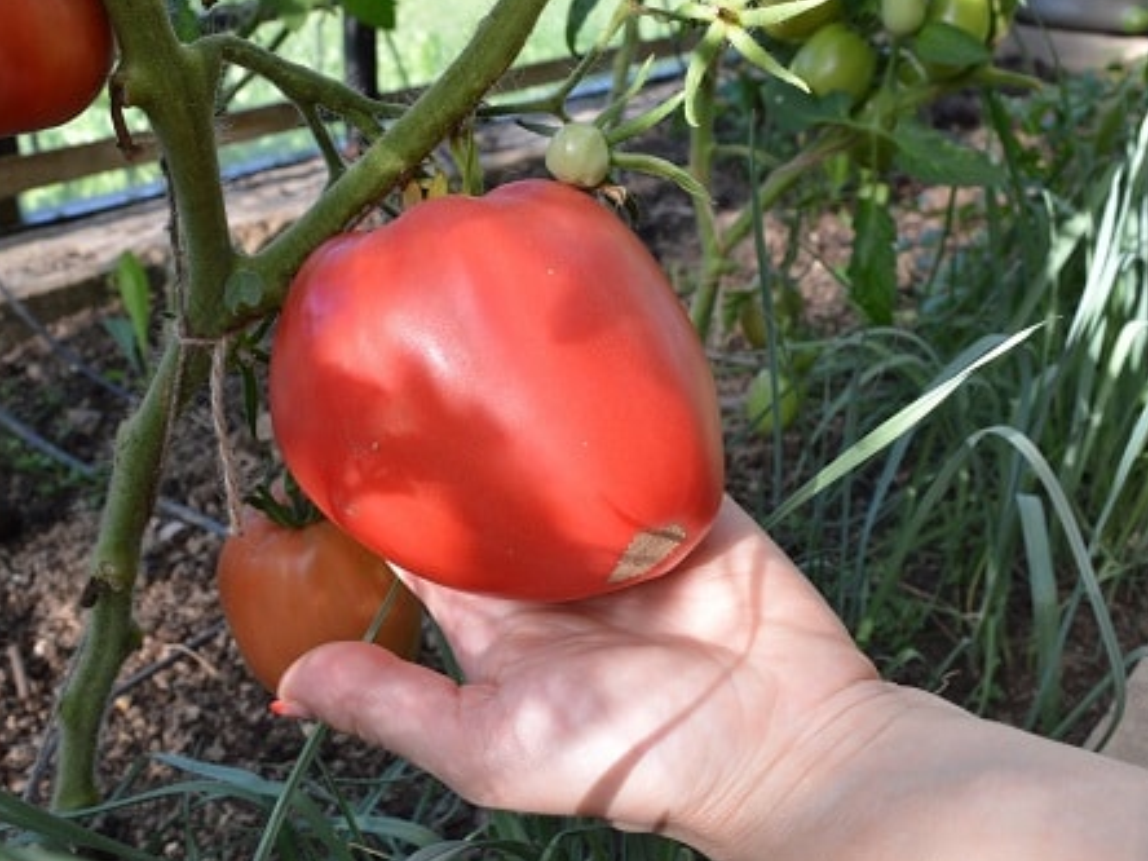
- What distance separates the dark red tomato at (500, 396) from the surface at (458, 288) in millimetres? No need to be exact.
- About 27 millimeters
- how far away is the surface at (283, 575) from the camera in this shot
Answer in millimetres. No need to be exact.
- About 649 millimeters
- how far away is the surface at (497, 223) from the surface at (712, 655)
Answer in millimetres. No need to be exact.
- About 149 millimeters
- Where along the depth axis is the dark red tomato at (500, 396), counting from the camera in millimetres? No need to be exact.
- About 529 millimeters
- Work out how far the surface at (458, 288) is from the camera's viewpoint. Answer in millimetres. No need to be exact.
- About 530 millimeters
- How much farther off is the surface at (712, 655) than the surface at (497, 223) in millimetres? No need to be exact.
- About 84 millimeters
